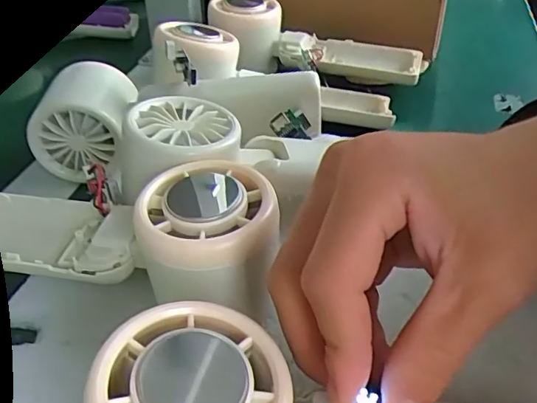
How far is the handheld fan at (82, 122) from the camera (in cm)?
31.8
